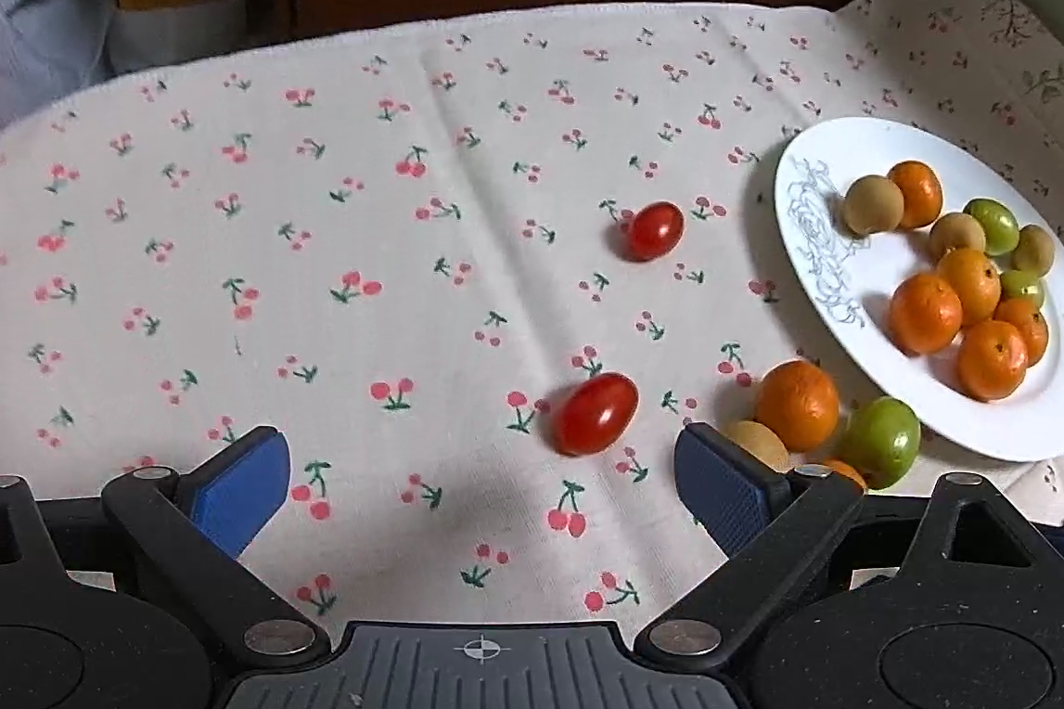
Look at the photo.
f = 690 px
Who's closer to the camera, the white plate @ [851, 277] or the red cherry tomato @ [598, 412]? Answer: Going with the red cherry tomato.
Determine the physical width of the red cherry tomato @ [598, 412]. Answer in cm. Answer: I'd put it at 2.0 cm.
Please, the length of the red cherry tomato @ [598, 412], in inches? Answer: Estimated 1.2 in.
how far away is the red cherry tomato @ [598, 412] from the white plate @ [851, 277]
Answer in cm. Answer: Looks like 14.1 cm.
